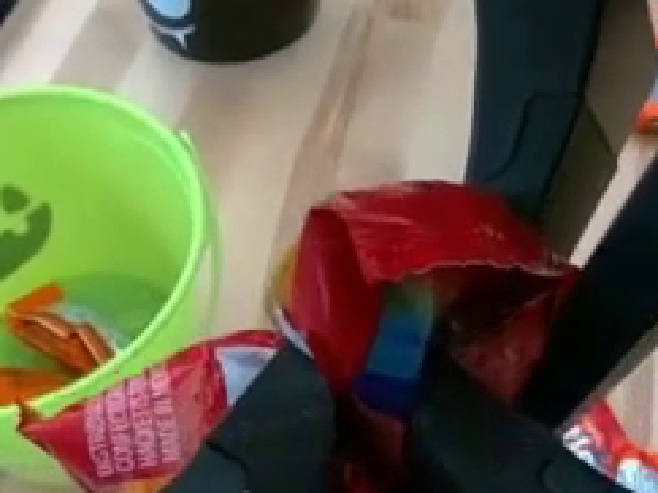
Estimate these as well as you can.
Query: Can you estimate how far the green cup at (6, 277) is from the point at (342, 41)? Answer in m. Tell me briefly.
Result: Roughly 0.244 m in a straight line.
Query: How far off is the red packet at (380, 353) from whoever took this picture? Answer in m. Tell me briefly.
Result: Its depth is about 0.094 m.
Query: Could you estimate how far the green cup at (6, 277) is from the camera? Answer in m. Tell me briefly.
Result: Somewhere near 0.412 m.
